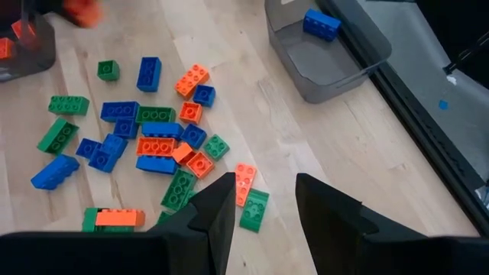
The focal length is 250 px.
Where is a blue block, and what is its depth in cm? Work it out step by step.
Position in the image: (150, 69)
Edges: (146, 91), (152, 57)
Size in pixels = sqrt((152 - 146)^2 + (91 - 57)^2) = 35 px
Real size ≈ 6.8 cm
Depth = focal length * real size / size in pixels = 250 * 6.8 / 35 = 48.6 cm
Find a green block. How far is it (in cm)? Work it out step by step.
Position in the image: (62, 132)
Edges: (47, 152), (68, 123)
Size in pixels = sqrt((68 - 47)^2 + (152 - 123)^2) = 36 px
Real size ≈ 6.0 cm
Depth = focal length * real size / size in pixels = 250 * 6.0 / 36 = 41.7 cm
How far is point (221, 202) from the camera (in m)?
0.074
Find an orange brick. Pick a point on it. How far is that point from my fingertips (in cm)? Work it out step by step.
Where the fingertips would meet: pixel (270, 180), depth ≈ 10.9 cm
Orange brick: pixel (195, 76), depth ≈ 45.7 cm
Ahead = object depth - fingertip depth = 45.7 - 10.9 = 34.8 cm
Right of the fingertips ≈ -10.3 cm
Down from the fingertips ≈ -13.3 cm
Straight-line distance = sqrt(ahead^2 + right^2 + down^2) = sqrt(34.8^2 + (-10.3)^2 + (-13.3)^2) = 38.7 cm
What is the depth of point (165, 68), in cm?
49.1
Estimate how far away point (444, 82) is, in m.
1.308
